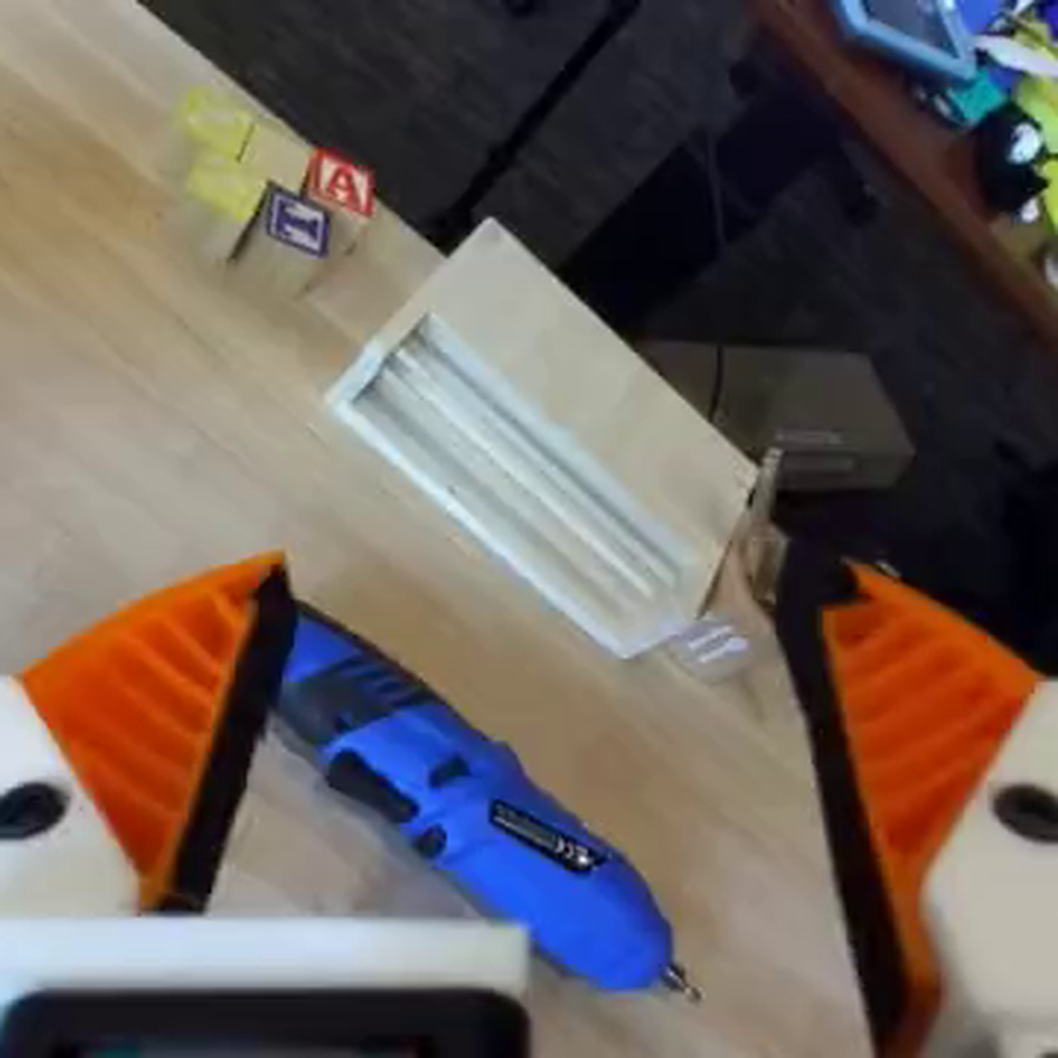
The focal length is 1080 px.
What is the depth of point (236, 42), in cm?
179.6
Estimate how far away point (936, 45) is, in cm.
130.6
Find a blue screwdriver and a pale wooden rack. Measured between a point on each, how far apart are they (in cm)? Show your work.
Blue screwdriver: at (462, 794), depth ≈ 38.2 cm
Pale wooden rack: at (553, 442), depth ≈ 47.7 cm
Offset in the image plane ≈ 13.7 cm
Depth offset = 47.7 - 38.2 = 9.5 cm
Total distance = √(offset in the image plane² + depth offset²) = √(13.7² + 9.5²) = 16.7 cm
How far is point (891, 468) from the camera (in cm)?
203.4
